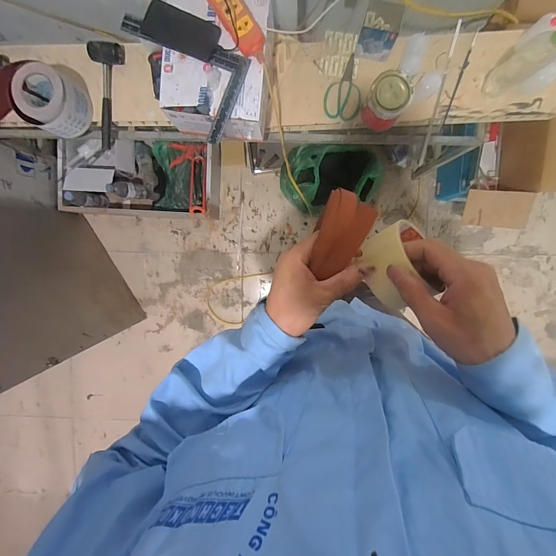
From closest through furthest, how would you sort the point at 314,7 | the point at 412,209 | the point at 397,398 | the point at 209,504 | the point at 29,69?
the point at 209,504 → the point at 397,398 → the point at 29,69 → the point at 314,7 → the point at 412,209

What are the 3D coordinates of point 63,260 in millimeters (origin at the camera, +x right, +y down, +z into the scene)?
(-813, -69, 1173)

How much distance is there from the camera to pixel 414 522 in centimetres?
18.1

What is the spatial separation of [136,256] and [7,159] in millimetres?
536

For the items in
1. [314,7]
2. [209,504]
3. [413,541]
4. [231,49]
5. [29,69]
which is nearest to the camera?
[413,541]

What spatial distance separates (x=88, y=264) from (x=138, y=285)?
0.212m

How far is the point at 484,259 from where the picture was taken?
1269 millimetres

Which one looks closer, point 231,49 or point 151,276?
point 231,49

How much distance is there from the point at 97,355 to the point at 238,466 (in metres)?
1.409

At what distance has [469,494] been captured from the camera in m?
0.193

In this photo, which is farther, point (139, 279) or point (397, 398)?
point (139, 279)

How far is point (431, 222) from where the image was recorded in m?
1.284

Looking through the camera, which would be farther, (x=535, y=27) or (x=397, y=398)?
(x=535, y=27)

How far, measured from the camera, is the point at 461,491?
0.195 metres

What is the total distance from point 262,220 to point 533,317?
1238 millimetres

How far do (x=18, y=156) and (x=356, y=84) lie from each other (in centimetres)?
114.1

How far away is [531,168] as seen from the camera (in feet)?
3.432

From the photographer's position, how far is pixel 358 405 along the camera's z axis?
0.279 meters

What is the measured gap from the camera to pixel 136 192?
4.029 feet

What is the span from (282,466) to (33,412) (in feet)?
5.486

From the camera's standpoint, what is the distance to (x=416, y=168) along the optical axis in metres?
1.257

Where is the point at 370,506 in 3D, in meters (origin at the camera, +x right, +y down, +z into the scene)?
(0.055, 0.134, 0.181)

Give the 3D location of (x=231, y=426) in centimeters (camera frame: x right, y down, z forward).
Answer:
(-4.1, 13.1, 27.5)
